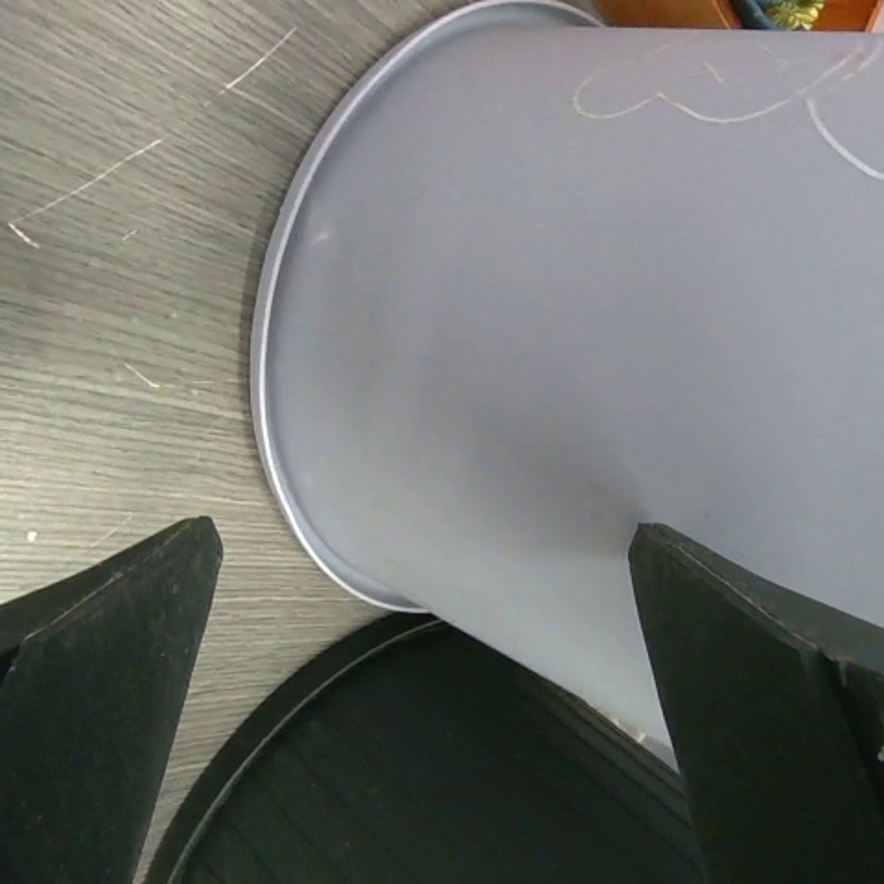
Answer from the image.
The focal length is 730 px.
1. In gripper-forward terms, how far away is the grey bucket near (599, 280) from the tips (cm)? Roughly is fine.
4 cm.
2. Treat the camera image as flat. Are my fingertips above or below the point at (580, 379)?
Below.
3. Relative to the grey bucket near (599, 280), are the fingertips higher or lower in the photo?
Lower.
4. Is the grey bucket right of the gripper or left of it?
Right.
